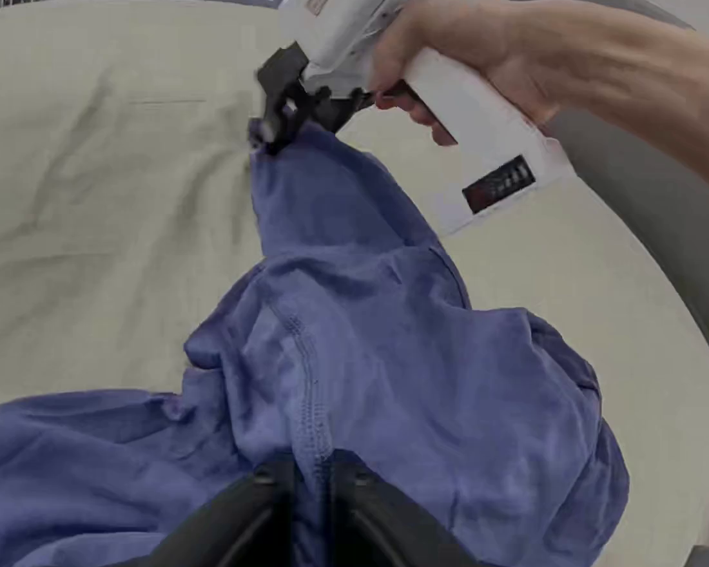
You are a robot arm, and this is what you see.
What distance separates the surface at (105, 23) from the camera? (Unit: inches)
16.6 inches
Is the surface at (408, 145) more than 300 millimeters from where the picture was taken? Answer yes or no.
yes
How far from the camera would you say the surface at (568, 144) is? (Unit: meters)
0.780 meters
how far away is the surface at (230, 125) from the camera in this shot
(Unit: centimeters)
29.4 centimeters
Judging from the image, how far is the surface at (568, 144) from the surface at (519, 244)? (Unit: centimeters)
64.8 centimeters
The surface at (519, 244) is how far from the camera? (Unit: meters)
0.346 meters
